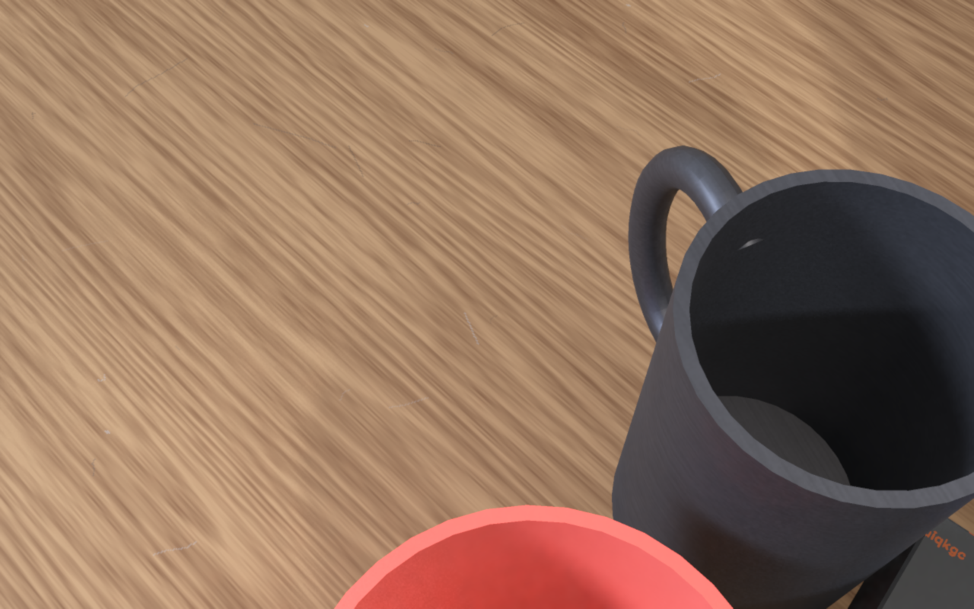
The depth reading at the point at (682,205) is 33 cm.
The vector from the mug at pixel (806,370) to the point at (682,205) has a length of 8 cm.
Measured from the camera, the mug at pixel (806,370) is 27 cm away.
